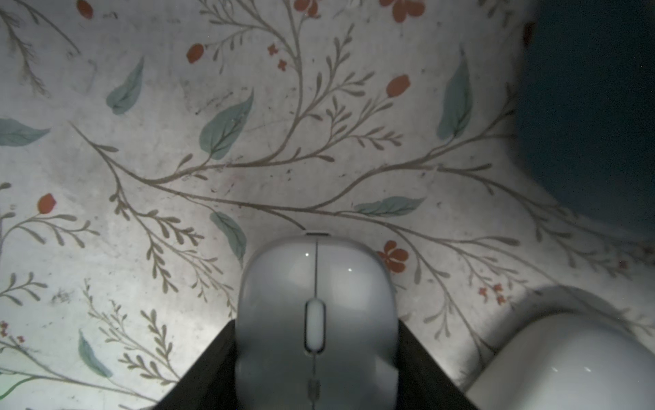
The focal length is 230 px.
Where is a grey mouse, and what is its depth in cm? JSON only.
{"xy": [317, 319], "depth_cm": 7.3}
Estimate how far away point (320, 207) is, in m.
0.10
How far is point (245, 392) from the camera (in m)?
0.07
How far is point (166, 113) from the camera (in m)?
0.10
